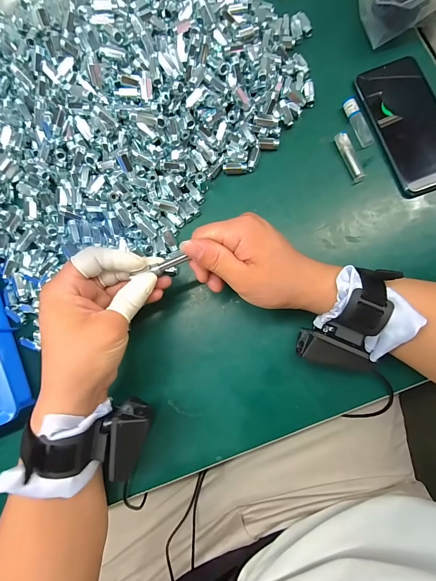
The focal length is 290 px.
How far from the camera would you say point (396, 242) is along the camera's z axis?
0.317 metres

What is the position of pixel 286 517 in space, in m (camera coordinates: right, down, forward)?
(0.092, 0.307, 0.393)

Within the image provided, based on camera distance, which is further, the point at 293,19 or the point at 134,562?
the point at 134,562

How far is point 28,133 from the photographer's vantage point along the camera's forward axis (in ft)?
1.123

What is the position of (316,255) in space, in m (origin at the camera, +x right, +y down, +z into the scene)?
(0.105, -0.038, 0.311)

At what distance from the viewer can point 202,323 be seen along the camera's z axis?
315 millimetres

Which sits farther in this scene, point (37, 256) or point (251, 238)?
point (37, 256)

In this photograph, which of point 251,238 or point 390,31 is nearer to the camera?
point 251,238

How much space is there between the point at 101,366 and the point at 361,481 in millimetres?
392

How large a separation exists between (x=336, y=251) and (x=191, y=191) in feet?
0.567

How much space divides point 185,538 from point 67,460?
279mm

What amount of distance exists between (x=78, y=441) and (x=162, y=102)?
1.075 ft

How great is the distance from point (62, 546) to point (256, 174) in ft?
1.297

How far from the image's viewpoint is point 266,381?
0.993 ft

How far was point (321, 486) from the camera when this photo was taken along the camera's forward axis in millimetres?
412

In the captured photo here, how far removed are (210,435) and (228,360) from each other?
0.078 m

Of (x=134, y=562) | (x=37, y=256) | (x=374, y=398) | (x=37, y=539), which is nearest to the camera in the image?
(x=37, y=539)

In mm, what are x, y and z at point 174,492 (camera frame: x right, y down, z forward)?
(-66, 305, 440)

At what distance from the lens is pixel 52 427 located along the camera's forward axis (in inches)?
8.56

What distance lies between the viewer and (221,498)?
1.410 ft

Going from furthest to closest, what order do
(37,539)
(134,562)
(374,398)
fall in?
(134,562)
(374,398)
(37,539)

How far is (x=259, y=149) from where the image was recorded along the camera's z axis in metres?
0.335

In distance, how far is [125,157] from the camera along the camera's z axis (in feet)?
0.978
